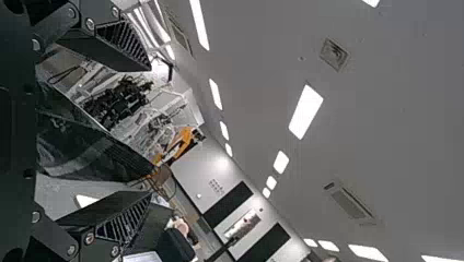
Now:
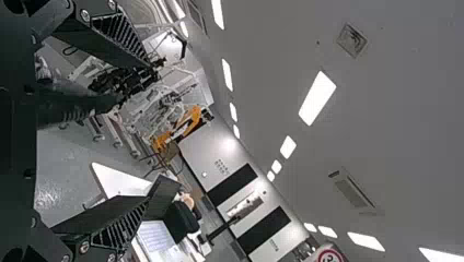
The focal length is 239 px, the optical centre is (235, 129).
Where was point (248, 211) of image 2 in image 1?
[246, 230]
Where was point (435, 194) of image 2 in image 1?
[430, 199]
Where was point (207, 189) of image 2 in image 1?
[202, 210]
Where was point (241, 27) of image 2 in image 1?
[226, 48]
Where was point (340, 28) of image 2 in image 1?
[322, 43]
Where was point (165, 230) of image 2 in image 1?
[158, 261]
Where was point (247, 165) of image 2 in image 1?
[242, 183]
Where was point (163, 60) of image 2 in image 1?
[150, 83]
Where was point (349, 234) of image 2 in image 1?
[350, 246]
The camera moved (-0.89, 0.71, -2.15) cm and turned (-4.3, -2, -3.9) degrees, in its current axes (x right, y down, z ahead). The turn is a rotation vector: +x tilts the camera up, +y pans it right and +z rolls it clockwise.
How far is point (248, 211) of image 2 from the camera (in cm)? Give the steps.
Match in image 1: (246, 230)
Lens distortion: small
Corrected for the turn = (246, 230) rotated by (4.3, 2, 3.9) degrees = (248, 210)
Parallax in y = 210 - 211 = -1 px, too small to triangulate
Depth by eye ≈ 844.6 cm
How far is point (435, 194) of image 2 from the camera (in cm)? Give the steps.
Match in image 1: (430, 199)
Lens distortion: small
Corrected for the turn = (430, 199) rotated by (4.3, 2, 3.9) degrees = (435, 195)
Parallax in y = 195 - 194 = 1 px, too small to triangulate
Depth by eye ≈ 233.8 cm
